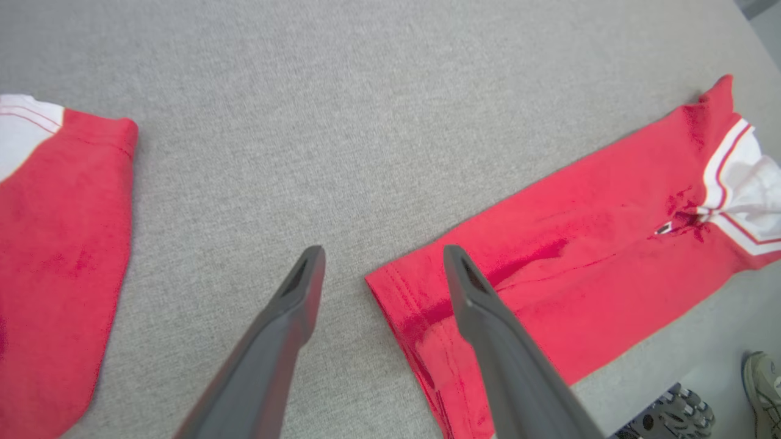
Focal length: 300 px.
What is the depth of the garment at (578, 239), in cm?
21.6
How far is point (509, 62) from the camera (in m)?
0.238
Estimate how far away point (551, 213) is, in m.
0.210
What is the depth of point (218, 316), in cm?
15.9
